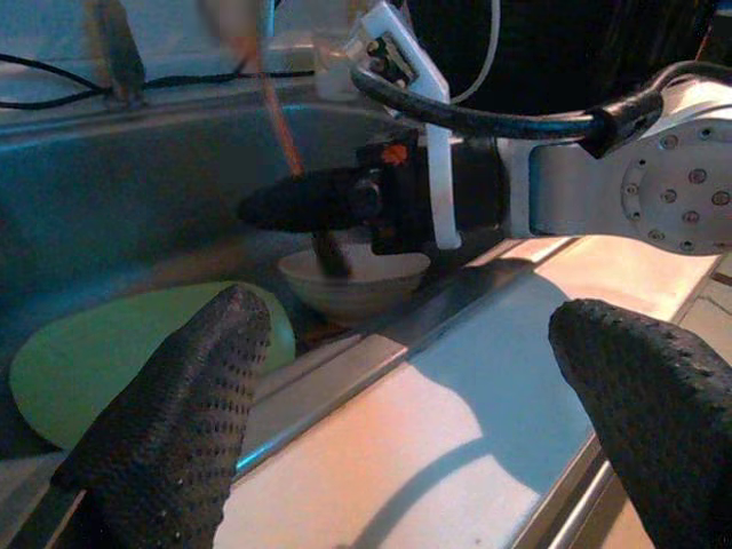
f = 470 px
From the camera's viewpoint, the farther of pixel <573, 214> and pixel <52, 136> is pixel <52, 136>.
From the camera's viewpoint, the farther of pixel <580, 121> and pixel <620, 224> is pixel <620, 224>.
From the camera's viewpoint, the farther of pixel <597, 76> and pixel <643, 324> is pixel <597, 76>.
